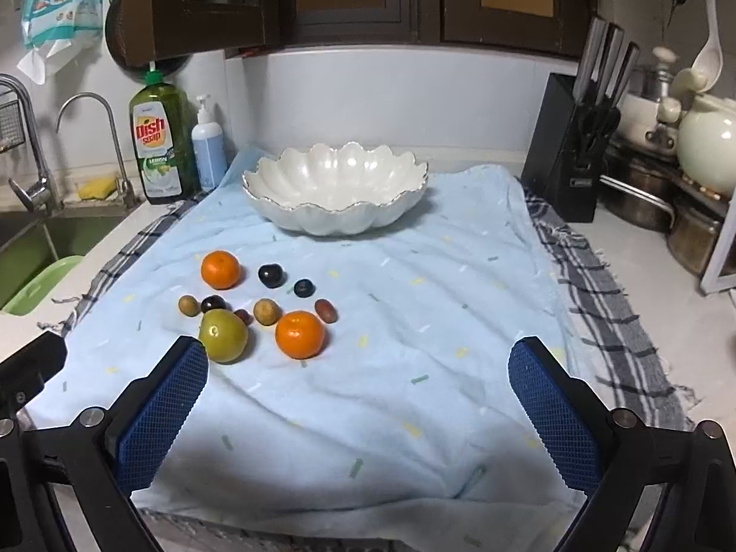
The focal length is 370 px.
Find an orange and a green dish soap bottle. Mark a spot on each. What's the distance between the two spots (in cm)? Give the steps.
Orange: pixel (301, 336), depth ~ 30.4 cm
Green dish soap bottle: pixel (158, 128), depth ~ 56.3 cm
Offset across the image ~ 40.2 cm
Depth offset = 56.3 - 30.4 = 25.9 cm
Straight-line distance = sqrt(offset across the image**2 + depth offset**2) = sqrt(40.2**2 + 25.9**2) = 47.8 cm
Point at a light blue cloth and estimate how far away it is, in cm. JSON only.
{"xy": [401, 433], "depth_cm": 23.2}
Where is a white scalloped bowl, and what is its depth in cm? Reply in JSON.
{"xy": [351, 190], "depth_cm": 63.0}
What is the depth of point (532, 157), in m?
0.608
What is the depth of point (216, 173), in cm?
65.3
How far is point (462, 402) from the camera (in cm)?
25.3
